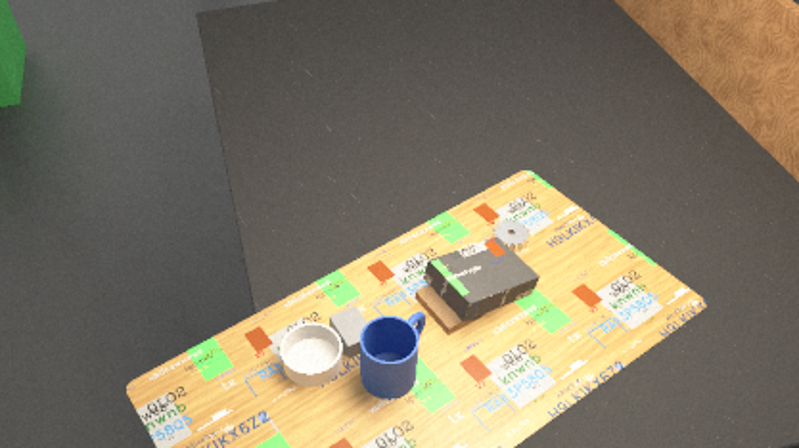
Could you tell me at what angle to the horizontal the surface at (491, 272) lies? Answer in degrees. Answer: 11
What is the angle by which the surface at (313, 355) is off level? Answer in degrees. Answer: 0
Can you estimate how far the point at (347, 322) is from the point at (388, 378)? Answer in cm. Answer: 10.6
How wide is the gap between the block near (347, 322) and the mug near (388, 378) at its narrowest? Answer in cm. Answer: 1.1
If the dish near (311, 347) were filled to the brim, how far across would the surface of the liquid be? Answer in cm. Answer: 6.8
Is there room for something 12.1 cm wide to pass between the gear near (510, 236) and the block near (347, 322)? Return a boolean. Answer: true
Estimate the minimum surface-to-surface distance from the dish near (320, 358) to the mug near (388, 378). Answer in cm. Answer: 2.4
